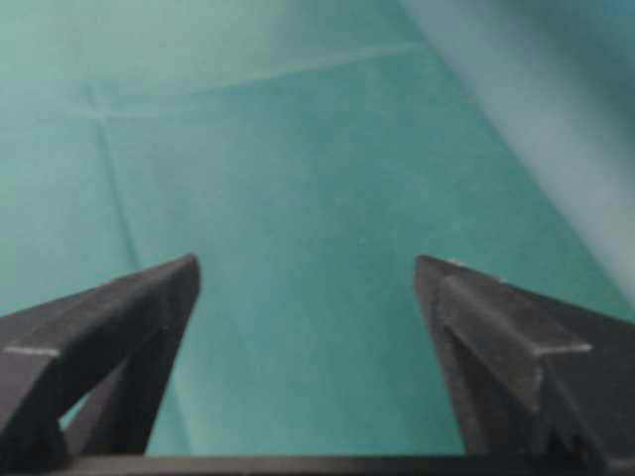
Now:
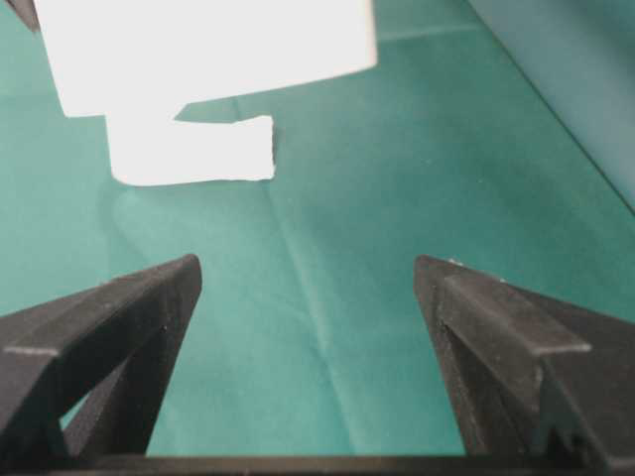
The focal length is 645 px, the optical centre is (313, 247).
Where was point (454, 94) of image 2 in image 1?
[396, 140]
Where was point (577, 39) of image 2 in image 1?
[547, 61]
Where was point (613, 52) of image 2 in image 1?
[592, 79]
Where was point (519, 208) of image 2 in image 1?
hidden
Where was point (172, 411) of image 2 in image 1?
out of view
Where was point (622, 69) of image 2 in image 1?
[605, 104]
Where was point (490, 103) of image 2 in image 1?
[442, 150]
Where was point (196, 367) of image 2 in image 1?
out of view
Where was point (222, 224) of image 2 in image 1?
hidden
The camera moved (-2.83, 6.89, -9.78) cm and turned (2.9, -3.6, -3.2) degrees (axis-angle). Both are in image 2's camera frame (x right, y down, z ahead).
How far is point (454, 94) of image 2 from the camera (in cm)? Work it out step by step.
Match in image 1: (396, 140)
Lens distortion: small
Corrected for the turn = (396, 140) rotated by (-2.9, 3.6, 3.2) degrees = (442, 178)
Shift in y = 178 - 94 = 84 px
Pixels from centre = 178 - 247 = -69 px
Depth = (focal length · move down - pixels from centre · move ahead) / shift = (645 · 6.89 - (-69) · (-9.78)) / 84 = (4444.05 - 674.82) / 84 = 3769.23 / 84 = 44.9 cm
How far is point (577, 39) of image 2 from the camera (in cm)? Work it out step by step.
Match in image 1: (547, 61)
Lens distortion: small
Corrected for the turn = (547, 61) rotated by (-2.9, 3.6, 3.2) degrees = (600, 106)
Shift in y = 106 - 39 = 67 px
Pixels from centre = 106 - 247 = -141 px
Depth = (focal length · move down - pixels from centre · move ahead) / shift = (645 · 6.89 - (-141) · (-9.78)) / 67 = (4444.05 - 1378.98) / 67 = 3065.07 / 67 = 45.7 cm
